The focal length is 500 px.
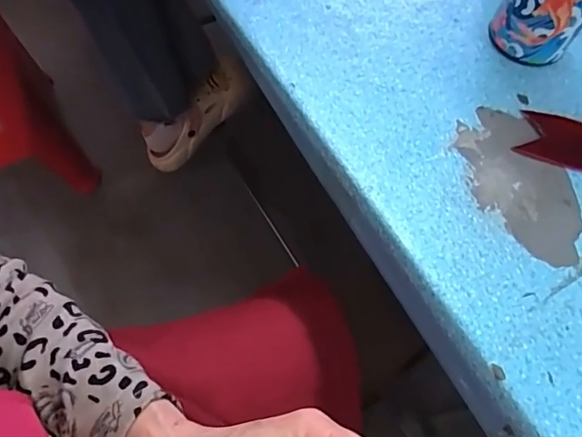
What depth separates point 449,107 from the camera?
375 millimetres

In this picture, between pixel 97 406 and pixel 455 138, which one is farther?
pixel 455 138

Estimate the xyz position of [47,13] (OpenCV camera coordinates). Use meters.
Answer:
(-0.442, -0.372, 0.945)

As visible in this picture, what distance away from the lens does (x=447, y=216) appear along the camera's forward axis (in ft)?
1.098

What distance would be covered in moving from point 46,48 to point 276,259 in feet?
2.442

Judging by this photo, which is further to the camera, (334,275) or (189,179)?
(334,275)

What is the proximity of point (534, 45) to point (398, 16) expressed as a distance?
10.8 centimetres

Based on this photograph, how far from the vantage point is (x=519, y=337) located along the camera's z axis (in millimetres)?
300

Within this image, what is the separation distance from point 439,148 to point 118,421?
0.271 m

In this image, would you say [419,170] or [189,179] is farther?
[189,179]

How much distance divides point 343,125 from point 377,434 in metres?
0.756

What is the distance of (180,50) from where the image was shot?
105.5 centimetres

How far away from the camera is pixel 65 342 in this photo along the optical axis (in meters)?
0.317

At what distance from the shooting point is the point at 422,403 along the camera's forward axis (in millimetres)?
869

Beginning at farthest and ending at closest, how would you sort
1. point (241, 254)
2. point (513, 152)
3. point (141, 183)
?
point (241, 254), point (141, 183), point (513, 152)

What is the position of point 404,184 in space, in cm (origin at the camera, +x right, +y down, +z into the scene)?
(7.9, -2.3, 34.4)

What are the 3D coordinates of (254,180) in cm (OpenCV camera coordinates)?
(-9.0, -9.5, 128.7)

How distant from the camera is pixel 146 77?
3.594ft

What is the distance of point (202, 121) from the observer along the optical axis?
1.029 metres

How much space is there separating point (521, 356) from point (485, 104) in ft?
0.620

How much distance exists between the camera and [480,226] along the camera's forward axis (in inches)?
13.10

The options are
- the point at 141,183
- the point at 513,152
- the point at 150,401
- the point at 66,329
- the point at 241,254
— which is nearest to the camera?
the point at 150,401

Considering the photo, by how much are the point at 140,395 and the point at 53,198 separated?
1022 millimetres
